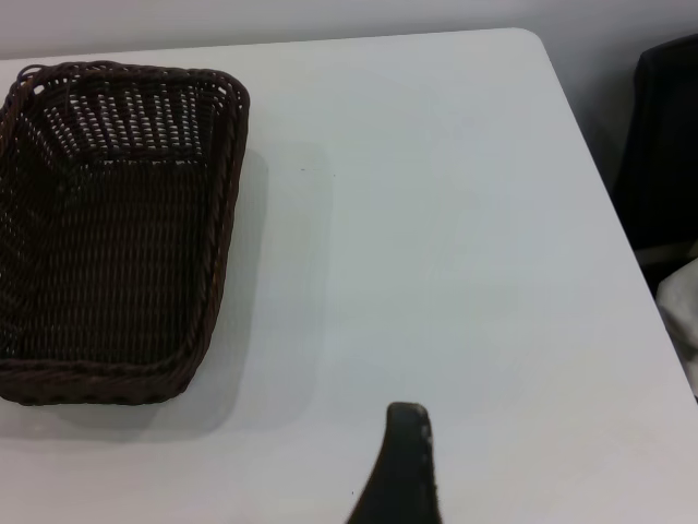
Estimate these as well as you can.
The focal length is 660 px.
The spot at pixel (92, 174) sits 573 mm from the camera.
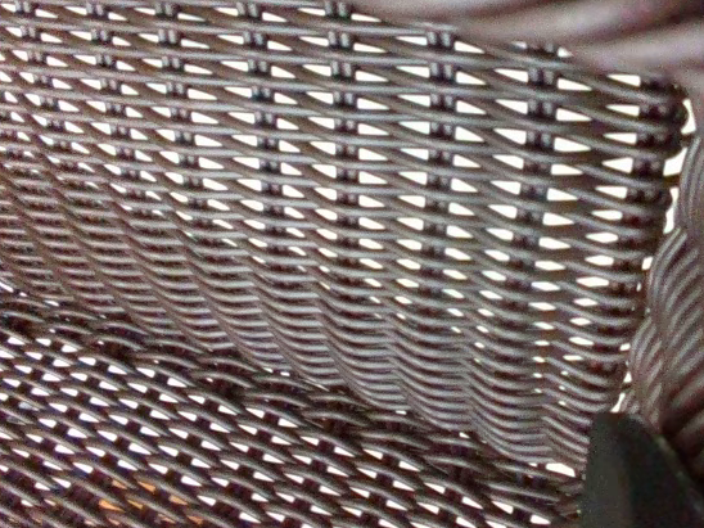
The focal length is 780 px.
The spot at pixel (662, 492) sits 98 mm from the camera.
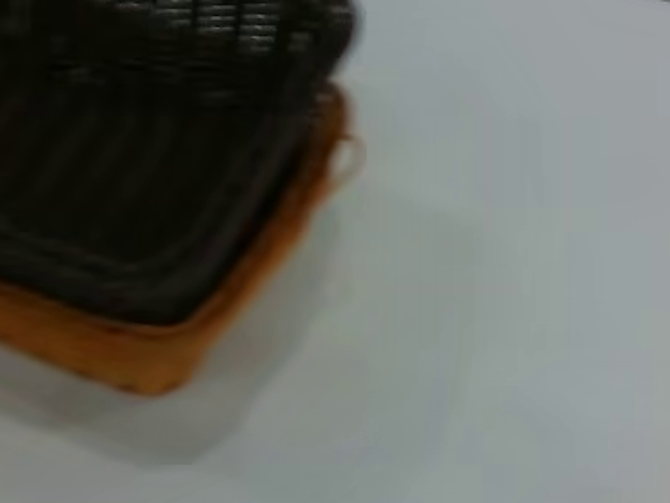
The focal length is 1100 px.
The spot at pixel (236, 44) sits 569 mm from the camera.
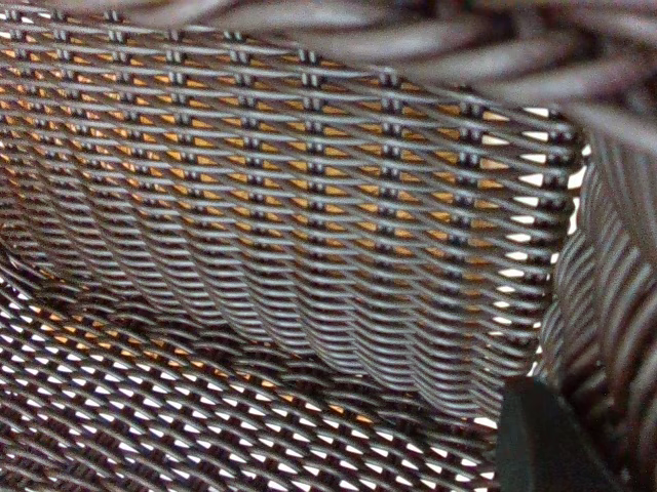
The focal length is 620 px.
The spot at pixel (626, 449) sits 113 mm from the camera.
